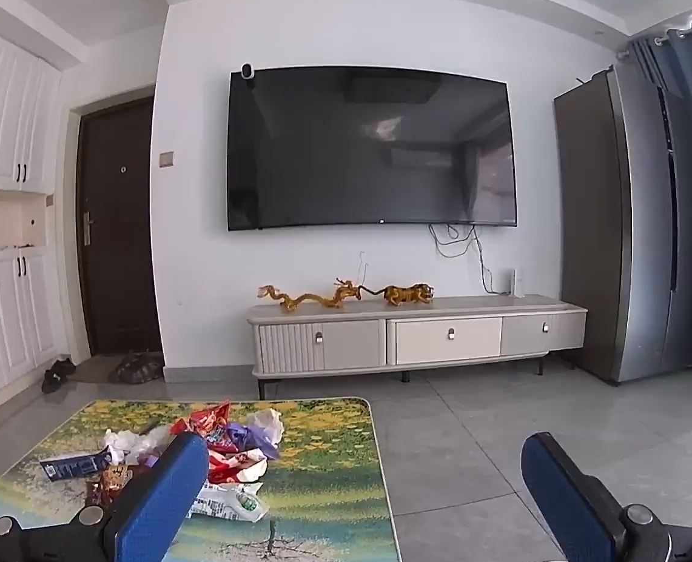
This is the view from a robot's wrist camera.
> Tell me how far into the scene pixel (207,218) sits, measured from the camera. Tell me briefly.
Pixel (207,218) has a depth from the camera of 190 centimetres.
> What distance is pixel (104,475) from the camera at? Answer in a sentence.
The estimated depth of pixel (104,475) from the camera is 33 centimetres.
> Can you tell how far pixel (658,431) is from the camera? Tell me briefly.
The depth at pixel (658,431) is 106 centimetres.
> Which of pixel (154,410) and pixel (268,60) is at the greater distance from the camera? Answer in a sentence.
Of pixel (154,410) and pixel (268,60), the one sitting further away is pixel (268,60).
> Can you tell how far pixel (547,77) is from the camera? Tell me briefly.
Looking through the camera, pixel (547,77) is about 194 centimetres away.
